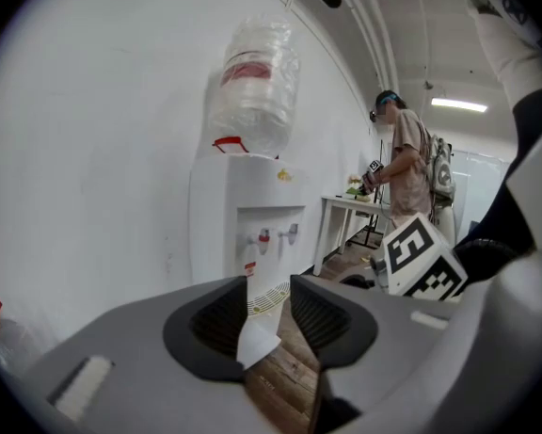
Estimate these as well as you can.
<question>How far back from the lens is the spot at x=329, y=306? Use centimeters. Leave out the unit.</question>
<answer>6.4</answer>
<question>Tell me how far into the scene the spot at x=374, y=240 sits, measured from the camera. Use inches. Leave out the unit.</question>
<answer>92.5</answer>
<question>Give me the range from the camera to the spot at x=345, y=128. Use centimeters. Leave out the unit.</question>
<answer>124.5</answer>
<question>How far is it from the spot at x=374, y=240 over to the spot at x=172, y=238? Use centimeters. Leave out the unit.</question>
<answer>301.2</answer>
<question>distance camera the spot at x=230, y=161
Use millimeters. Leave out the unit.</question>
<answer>223</answer>
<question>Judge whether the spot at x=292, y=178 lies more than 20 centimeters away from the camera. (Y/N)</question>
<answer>Y</answer>
